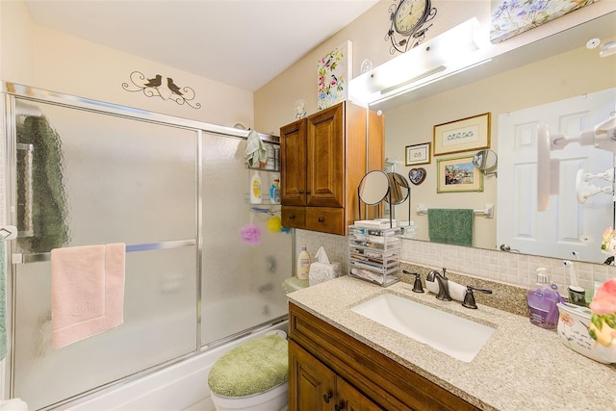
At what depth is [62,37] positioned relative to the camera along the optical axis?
1591mm

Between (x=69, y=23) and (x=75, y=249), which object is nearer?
(x=75, y=249)

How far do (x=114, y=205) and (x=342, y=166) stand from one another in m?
1.31

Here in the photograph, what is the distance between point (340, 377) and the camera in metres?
0.81

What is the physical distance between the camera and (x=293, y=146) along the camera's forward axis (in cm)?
160

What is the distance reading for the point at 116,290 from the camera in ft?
4.14

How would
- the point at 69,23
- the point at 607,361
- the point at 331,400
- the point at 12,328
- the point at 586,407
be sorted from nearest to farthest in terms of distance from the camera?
the point at 586,407 → the point at 607,361 → the point at 331,400 → the point at 12,328 → the point at 69,23

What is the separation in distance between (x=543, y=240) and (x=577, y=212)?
0.13 m

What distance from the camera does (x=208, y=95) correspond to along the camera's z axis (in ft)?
7.26

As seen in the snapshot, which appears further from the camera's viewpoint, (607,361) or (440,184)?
(440,184)

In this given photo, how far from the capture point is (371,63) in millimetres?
1389

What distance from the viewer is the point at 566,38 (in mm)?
816

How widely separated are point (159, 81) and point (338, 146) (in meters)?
1.77

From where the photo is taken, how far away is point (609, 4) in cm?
75

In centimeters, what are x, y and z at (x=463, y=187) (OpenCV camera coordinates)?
(70, -8, 103)

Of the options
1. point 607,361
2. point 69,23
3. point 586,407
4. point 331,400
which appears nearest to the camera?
point 586,407

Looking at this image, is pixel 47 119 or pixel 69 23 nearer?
pixel 47 119

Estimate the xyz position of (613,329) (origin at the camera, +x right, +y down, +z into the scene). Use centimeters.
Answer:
(75, 31, 56)

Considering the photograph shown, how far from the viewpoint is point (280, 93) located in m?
2.11

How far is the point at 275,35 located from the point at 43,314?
2.13 metres

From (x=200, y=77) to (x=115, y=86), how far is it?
2.23 ft

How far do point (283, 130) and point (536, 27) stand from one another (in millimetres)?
1335

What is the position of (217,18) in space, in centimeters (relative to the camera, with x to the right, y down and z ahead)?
(-58, -120, 147)
